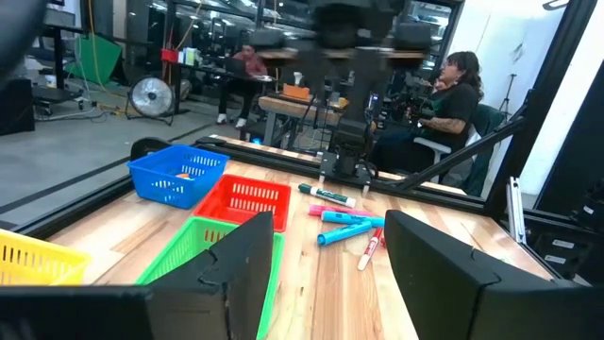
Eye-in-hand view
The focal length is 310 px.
Query: Left or right: where is the blue marker at [351, 230] relative to the jaws? Answer in JSON.
Result: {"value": "right"}
Query: Quick one: in the hand's frame, is the blue marker at [351, 230] up or down from the tool line, and how far in centimetres? Answer in JSON. Positive means up.
Result: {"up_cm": -20.3}
Query: From the fingertips, how far forward (along the gripper axis) is the blue marker at [351, 230] in centimetres? Answer in JSON.
Result: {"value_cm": 34.0}
